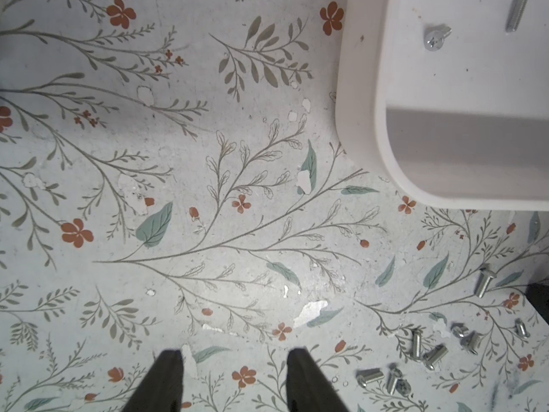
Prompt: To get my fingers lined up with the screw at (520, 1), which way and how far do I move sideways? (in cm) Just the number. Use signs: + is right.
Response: 18.1

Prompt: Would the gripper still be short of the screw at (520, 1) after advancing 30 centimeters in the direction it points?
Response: no

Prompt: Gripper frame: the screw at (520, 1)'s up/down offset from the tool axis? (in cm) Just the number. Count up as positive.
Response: 11.5

